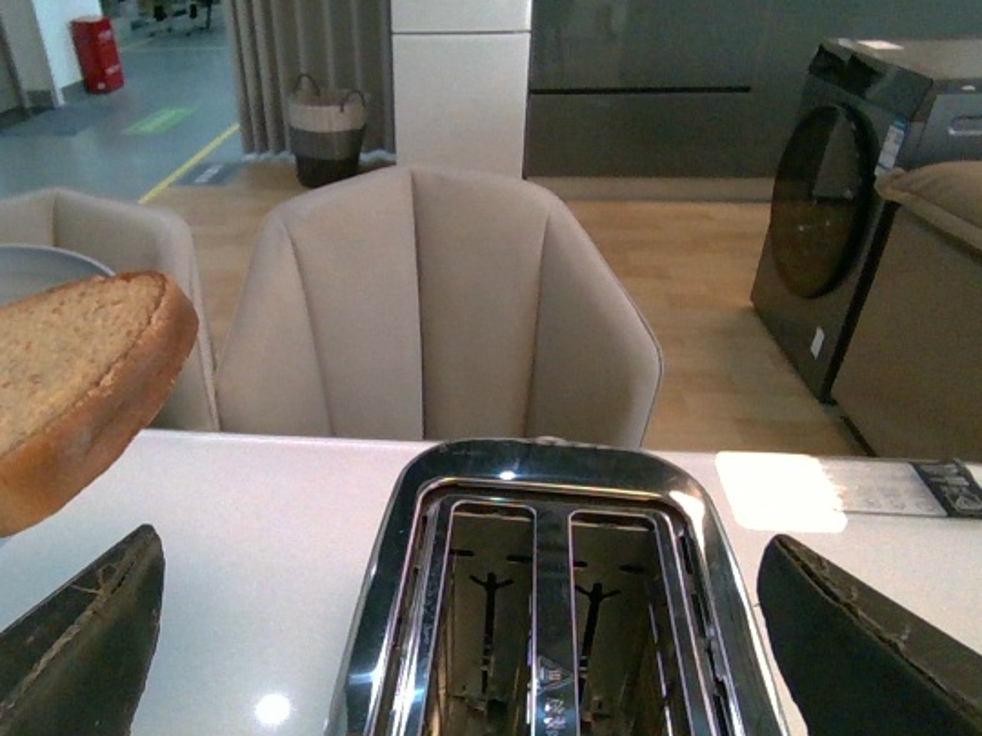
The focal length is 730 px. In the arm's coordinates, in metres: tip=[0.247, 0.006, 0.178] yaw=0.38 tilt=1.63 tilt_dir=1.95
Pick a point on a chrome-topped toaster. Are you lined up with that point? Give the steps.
Chrome-topped toaster: at (544, 477)
Where the gripper would land if it went straight down: below the picture
Offset right in the picture ~ 0.055 m
Offset up in the picture ~ 0.212 m
Picture right, in the arm's axes = (cos(yaw), sin(yaw)) = (cos(0.38), sin(0.38)) = (0.929, 0.371)
Picture up, in the arm's axes = (-sin(yaw), cos(yaw)) = (-0.371, 0.929)
Move = offset right * picture right + offset up * picture up = 0.055 * (0.929, 0.371) + 0.212 * (-0.371, 0.929) = (-0.028, 0.217) m
Goal = tip + move = (0.247, 0.006) + (-0.028, 0.217) = (0.219, 0.223) m
Length of the move = sqrt((-0.028)**2 + 0.217**2) = 0.219 m
Lined up (within 0.02 m)? 0.219 >= 0.02, so no
